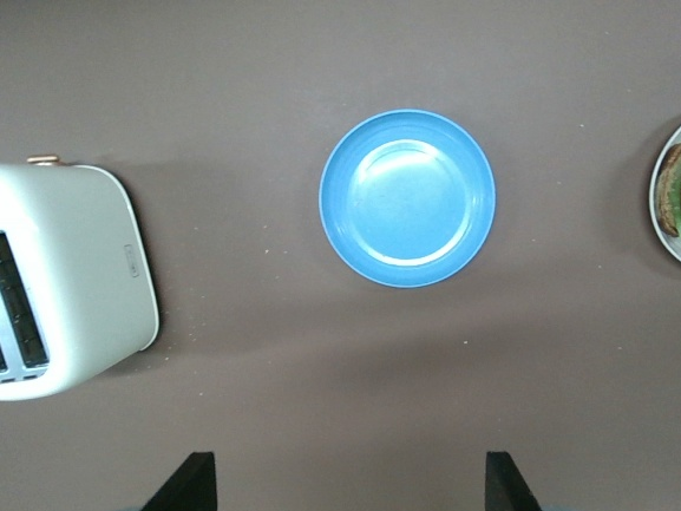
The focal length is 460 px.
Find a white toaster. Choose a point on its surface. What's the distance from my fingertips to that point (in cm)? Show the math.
Where the fingertips would meet: pixel (352, 461), depth ≈ 16.4 cm
White toaster: pixel (79, 303), depth ≈ 43.7 cm
Ahead = object depth − fingertip depth = 43.7 − 16.4 = 27.3 cm
Right of the fingertips ≈ -28.1 cm
Down from the fingertips ≈ -4.7 cm
Distance = √(ahead² + right² + down²) = √(27.3² + (-28.1)² + (-4.7)²) = 39.5 cm
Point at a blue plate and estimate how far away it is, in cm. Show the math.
Pixel: (407, 188)
Opposite edges: (407, 110), (407, 287)
Span in pixels = 287 − 110 = 177 px
Actual span ≈ 20.1 cm
Depth = focal length × actual span / span in pixels = 460 × 20.1 / 177 = 52.2 cm
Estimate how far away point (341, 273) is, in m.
0.564
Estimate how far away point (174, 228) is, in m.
0.560
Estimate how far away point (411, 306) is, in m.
0.569
